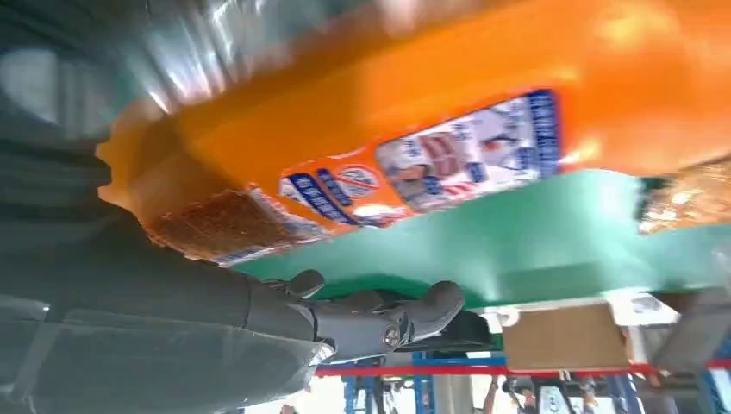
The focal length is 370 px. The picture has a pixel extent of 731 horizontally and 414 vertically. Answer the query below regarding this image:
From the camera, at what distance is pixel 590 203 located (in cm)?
28.8

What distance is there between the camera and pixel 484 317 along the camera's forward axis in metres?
0.77

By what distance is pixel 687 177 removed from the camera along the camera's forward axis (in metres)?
0.24

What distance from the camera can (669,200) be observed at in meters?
0.27

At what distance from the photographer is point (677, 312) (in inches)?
23.78

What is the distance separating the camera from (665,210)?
28.8 cm
